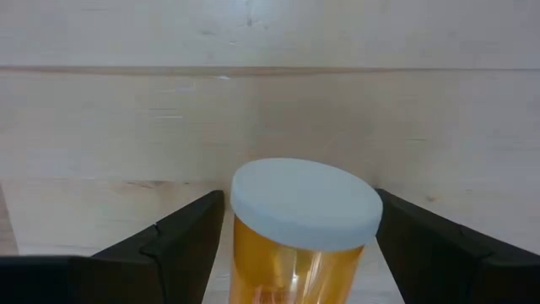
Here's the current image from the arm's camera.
- Guess how far the spot at pixel <213, 53> is from the lens.
- 90 millimetres
- Guess how far the spot at pixel <102, 78> is from the lens.
- 93 millimetres
- Guess how far the spot at pixel <36, 82> is from the lens.
- 93 millimetres
- Guess how far the spot at pixel <418, 19> is from the lens.
- 86 millimetres
- Guess how far the spot at pixel <331, 196> is from the lens.
- 90 millimetres
- Guess how far the spot at pixel <269, 111> is from the lens.
- 95 millimetres
- How far from the camera would you say the spot at pixel <7, 186> is?
- 104 millimetres
- The spot at pixel <7, 186> and the spot at pixel <36, 82>: distance?
- 44 millimetres
